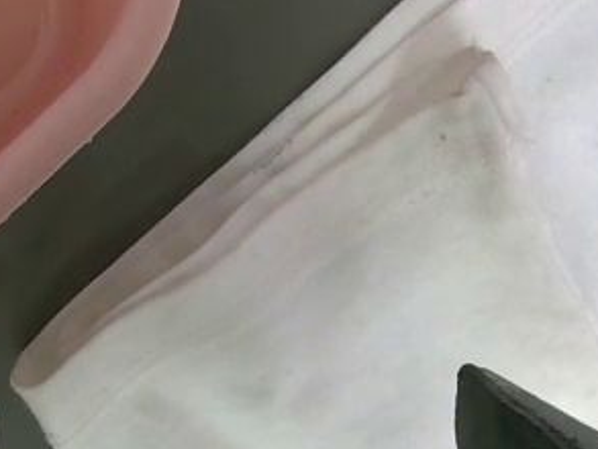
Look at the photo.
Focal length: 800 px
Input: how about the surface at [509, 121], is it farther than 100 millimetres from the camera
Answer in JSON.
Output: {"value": true}
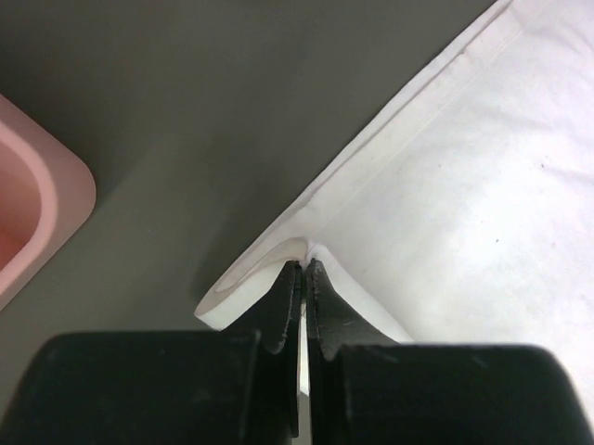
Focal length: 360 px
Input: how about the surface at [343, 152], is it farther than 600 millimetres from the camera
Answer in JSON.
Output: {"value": false}
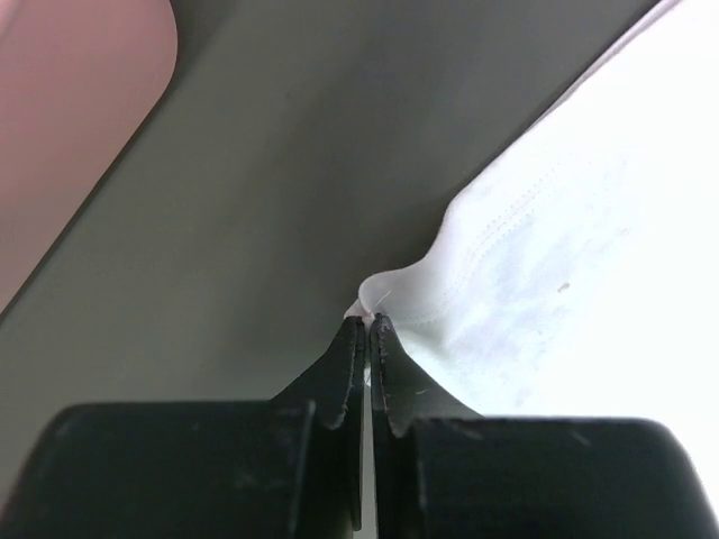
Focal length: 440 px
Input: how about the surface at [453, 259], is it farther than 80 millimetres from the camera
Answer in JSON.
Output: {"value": true}
